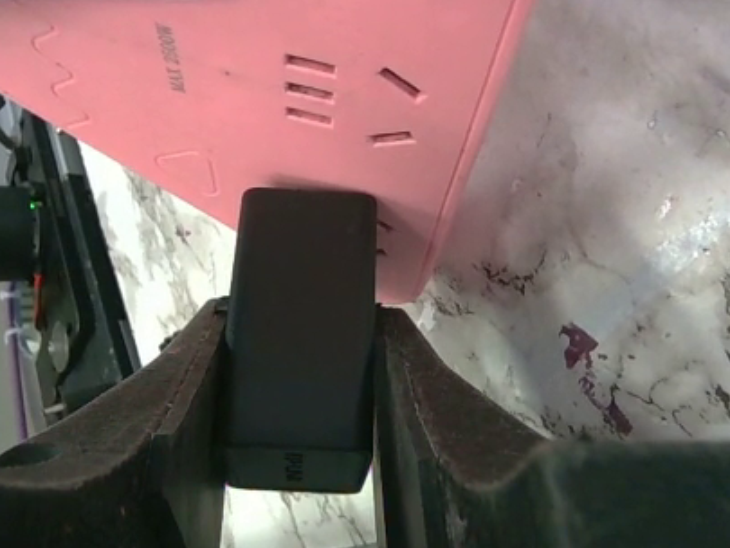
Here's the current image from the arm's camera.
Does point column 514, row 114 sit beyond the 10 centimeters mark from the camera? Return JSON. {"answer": true}
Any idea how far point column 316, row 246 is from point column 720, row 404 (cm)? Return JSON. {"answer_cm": 7.9}
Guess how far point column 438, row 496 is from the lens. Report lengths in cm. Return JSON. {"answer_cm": 6.7}
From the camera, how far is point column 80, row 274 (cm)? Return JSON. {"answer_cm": 41.2}
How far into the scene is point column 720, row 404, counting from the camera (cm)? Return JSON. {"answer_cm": 13.1}
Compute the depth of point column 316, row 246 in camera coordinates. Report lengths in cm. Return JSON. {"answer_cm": 12.7}
